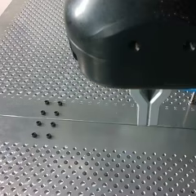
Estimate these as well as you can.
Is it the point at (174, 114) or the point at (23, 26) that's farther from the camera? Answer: It would be the point at (23, 26).
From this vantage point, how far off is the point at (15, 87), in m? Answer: 0.635 metres.
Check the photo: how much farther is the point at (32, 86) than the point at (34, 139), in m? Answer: 0.105 metres, approximately.
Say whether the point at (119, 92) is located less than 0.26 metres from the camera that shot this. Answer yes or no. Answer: no
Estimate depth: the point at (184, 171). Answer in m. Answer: It's about 0.450 metres away.
